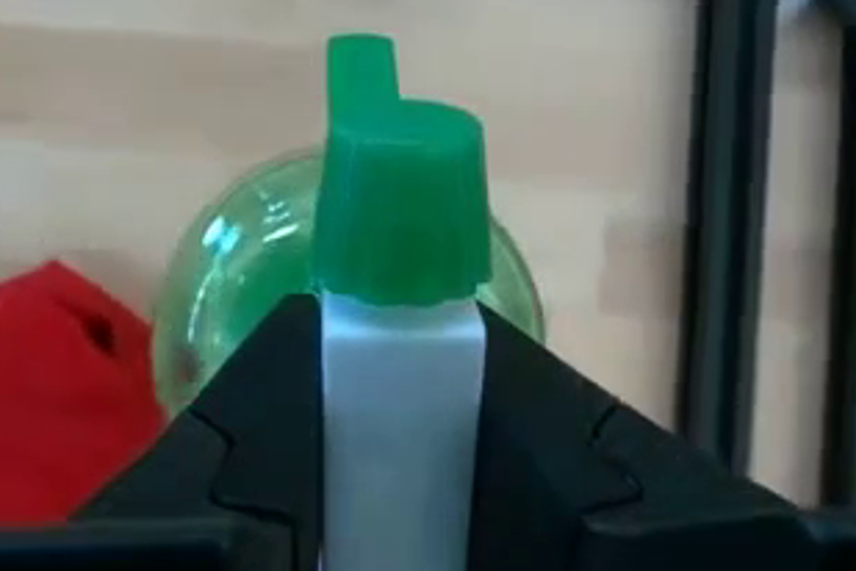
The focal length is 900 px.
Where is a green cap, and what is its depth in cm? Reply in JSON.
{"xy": [405, 176], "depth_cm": 8.1}
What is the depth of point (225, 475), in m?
0.064
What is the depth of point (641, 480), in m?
0.063
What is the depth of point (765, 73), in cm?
31.5
